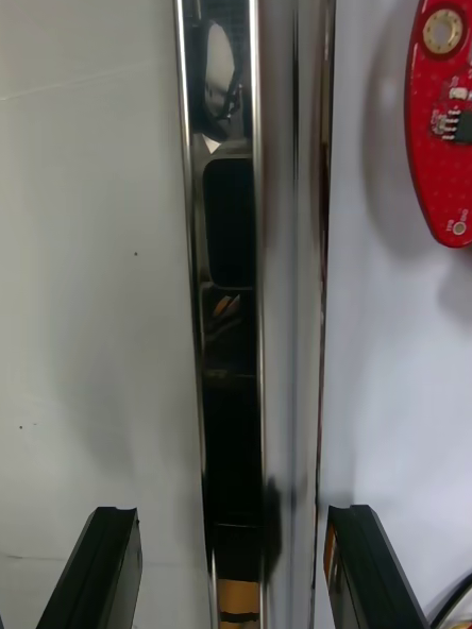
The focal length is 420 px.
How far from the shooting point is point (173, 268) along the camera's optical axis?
96 mm

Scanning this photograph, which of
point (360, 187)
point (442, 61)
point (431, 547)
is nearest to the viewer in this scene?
point (442, 61)

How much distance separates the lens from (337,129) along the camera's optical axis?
0.083m

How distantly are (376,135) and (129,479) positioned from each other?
105mm

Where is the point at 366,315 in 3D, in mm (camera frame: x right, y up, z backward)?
(29, 0, -93)

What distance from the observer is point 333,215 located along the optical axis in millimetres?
88

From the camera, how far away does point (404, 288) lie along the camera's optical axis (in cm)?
9.0

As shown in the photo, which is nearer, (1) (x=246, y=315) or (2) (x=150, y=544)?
(1) (x=246, y=315)

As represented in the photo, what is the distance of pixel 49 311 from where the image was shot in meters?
0.103

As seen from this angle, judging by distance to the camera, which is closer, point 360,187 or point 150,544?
point 360,187

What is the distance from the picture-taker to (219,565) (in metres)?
0.082

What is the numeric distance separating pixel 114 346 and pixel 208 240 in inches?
1.99

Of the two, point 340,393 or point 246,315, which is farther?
point 340,393

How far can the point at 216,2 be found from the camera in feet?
0.181

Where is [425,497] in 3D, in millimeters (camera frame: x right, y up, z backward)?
(47, -46, -104)

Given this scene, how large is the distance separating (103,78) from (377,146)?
58mm

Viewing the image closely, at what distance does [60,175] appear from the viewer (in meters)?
0.092

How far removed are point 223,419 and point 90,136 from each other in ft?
0.215

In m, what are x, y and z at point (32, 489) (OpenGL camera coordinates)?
(-0.059, -0.051, -0.121)

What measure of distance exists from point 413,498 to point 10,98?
5.19 inches

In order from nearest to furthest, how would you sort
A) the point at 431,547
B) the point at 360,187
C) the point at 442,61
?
the point at 442,61 → the point at 360,187 → the point at 431,547

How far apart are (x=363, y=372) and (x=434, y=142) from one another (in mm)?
50

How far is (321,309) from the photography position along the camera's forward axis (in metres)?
0.091
